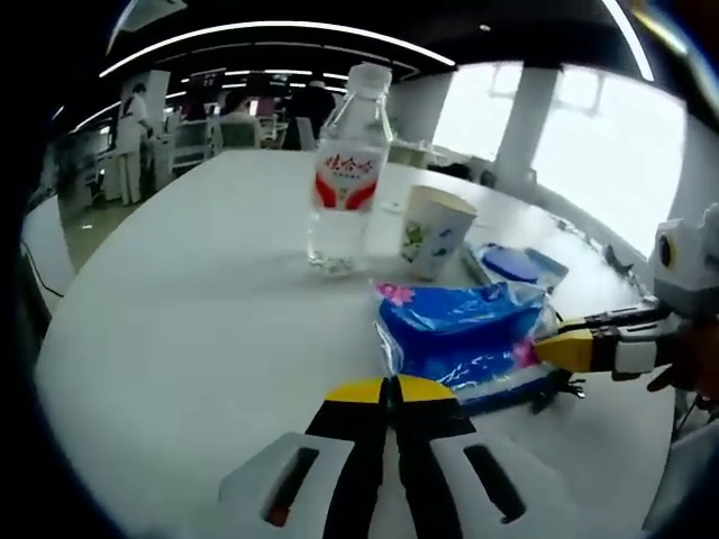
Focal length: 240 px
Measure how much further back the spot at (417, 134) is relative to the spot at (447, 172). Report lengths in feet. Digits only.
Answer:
6.5
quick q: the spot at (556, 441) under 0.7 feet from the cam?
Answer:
Yes
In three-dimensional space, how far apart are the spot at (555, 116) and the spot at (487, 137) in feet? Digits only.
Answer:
4.0
